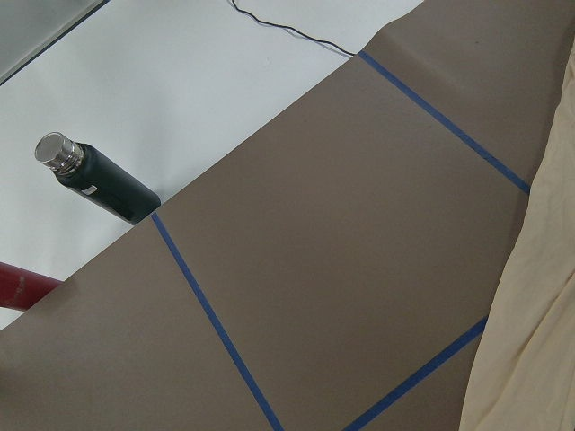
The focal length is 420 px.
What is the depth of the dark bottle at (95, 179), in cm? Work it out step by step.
Real size ≈ 6.7 cm
Endpoints: (84, 196), (109, 159)
Apparent size = √((109 - 84)² + (196 - 159)²) = 45 px
Distance from the camera = focal length × real size / apparent size = 420 × 6.7 / 45 = 62.5 cm
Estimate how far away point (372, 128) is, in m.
0.587
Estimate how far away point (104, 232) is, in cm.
77.9
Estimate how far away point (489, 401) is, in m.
0.426
